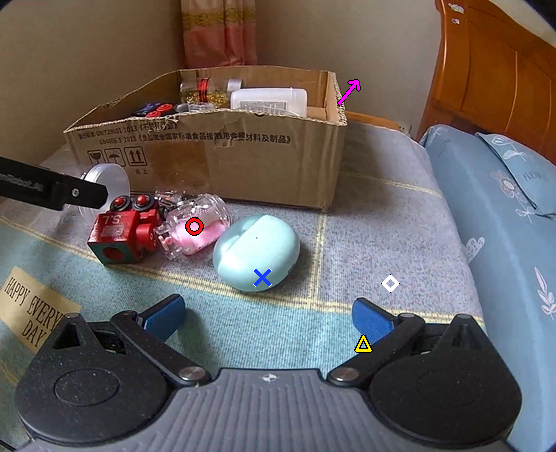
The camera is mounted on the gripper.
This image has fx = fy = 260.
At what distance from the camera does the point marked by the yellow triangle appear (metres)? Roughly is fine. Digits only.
0.13
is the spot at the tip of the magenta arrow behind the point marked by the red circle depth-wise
Yep
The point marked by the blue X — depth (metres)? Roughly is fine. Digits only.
0.15
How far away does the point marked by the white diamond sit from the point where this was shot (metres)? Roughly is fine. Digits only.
0.16
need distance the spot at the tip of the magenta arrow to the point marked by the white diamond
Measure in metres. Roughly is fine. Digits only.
1.02
